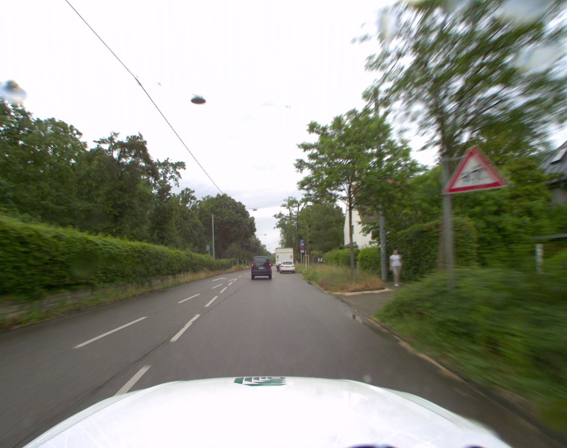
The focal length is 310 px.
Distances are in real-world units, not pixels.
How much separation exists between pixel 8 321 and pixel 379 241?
62.7 ft

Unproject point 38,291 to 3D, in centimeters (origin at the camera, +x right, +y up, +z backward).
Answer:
(-737, -198, -862)

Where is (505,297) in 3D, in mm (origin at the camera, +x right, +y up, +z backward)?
(2763, -931, -4160)

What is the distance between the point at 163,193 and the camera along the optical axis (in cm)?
3931

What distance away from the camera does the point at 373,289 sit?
13.3 m

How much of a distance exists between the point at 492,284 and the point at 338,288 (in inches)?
369

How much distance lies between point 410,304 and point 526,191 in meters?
15.9

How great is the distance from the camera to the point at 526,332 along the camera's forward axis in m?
3.71

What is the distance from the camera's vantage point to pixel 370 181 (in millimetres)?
12763

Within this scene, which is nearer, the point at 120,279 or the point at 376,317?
the point at 376,317

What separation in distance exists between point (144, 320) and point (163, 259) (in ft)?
39.2

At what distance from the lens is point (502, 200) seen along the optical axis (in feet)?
56.2

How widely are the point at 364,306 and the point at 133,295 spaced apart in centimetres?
1050

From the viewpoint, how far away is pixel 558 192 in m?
21.1

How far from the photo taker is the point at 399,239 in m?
17.1

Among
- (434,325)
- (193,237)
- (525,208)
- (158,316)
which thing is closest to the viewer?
(434,325)

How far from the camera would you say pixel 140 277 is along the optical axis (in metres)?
15.9

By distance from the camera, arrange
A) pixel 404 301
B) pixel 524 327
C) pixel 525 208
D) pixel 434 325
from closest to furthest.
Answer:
pixel 524 327 → pixel 434 325 → pixel 404 301 → pixel 525 208

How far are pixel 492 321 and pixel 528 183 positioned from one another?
877 inches

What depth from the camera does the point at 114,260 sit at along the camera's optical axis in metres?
12.9

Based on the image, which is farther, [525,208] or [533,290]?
[525,208]

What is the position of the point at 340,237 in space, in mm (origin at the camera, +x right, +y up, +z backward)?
(10418, -2724, -60743)

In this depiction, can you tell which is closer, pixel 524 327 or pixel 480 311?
pixel 524 327
